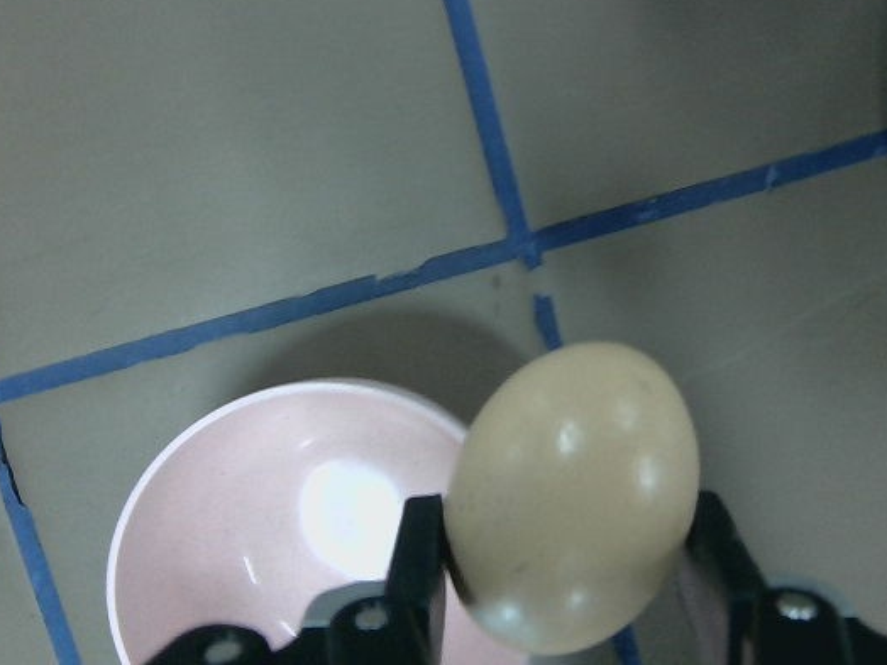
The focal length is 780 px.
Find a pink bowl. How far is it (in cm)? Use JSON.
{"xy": [268, 508], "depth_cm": 29.2}
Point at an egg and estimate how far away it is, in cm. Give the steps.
Position in the image: (569, 503)
Edge pixels: (463, 450), (680, 543)
Span in pixels = √((680 - 463)² + (543 - 450)²) = 236 px
Real span ≈ 4.4 cm
Depth = focal length · real span / span in pixels = 780 · 4.4 / 236 = 14.5 cm
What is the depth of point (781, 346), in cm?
31.4
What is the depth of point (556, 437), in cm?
14.5
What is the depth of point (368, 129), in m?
0.30
